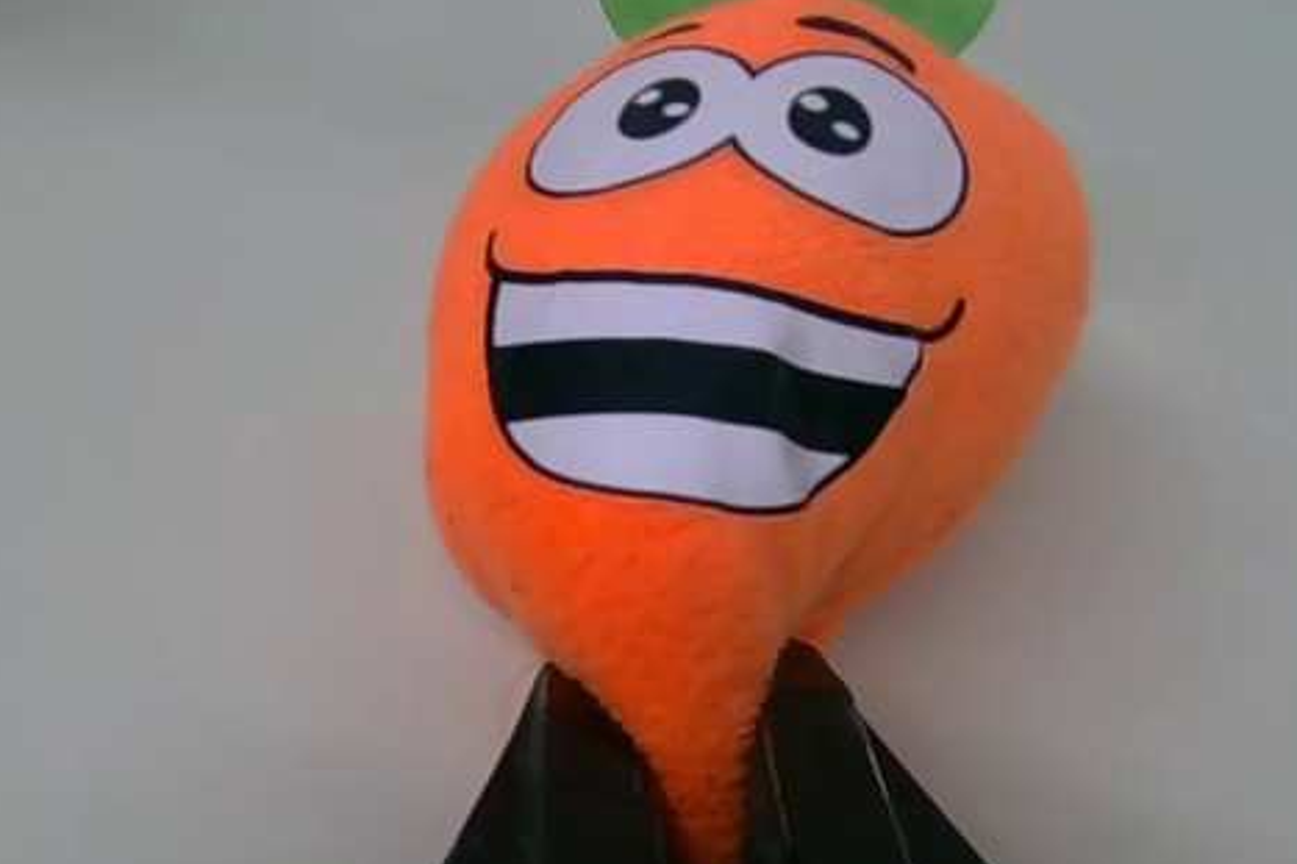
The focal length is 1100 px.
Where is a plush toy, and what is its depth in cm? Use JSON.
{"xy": [765, 281], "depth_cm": 8.6}
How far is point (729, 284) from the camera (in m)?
0.086
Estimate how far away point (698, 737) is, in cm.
7.6
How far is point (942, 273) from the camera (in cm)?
9.2
